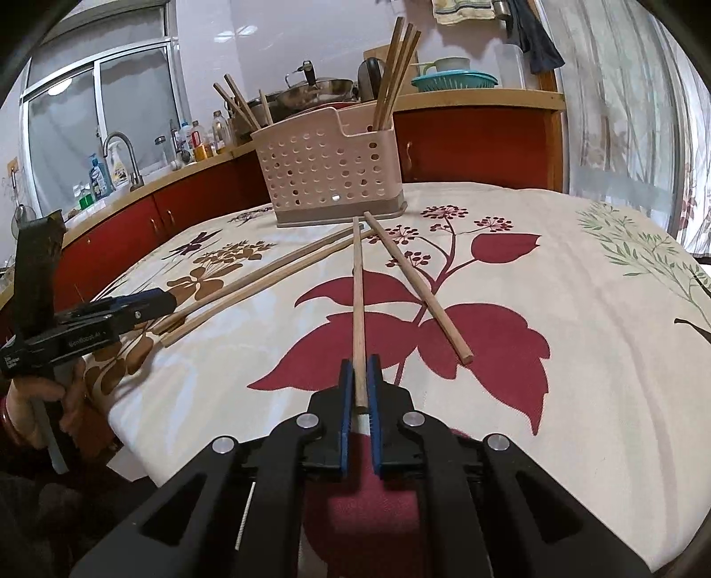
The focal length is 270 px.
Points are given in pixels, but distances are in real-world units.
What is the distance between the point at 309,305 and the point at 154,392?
0.420 feet

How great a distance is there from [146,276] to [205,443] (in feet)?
1.278

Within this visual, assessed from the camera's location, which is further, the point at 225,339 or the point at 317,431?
the point at 225,339

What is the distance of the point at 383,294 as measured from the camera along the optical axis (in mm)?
181

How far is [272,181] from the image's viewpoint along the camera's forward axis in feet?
1.081

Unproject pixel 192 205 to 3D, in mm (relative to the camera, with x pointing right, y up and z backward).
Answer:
(-615, 350, -831)

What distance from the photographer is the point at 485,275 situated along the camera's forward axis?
0.177 metres

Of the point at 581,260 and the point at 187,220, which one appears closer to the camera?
the point at 581,260

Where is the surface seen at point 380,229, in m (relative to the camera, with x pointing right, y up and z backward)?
(0.022, 0.071, -0.267)

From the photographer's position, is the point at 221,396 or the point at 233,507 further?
the point at 221,396

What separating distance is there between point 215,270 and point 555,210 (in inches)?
16.50

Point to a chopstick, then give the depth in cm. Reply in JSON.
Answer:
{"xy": [359, 302], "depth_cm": 17.0}

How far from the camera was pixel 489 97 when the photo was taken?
0.384m

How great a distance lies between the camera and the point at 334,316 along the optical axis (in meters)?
0.170

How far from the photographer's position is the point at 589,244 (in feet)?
0.607

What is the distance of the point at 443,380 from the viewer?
0.115 m

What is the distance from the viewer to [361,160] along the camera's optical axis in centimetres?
27.7

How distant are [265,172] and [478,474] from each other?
379 mm
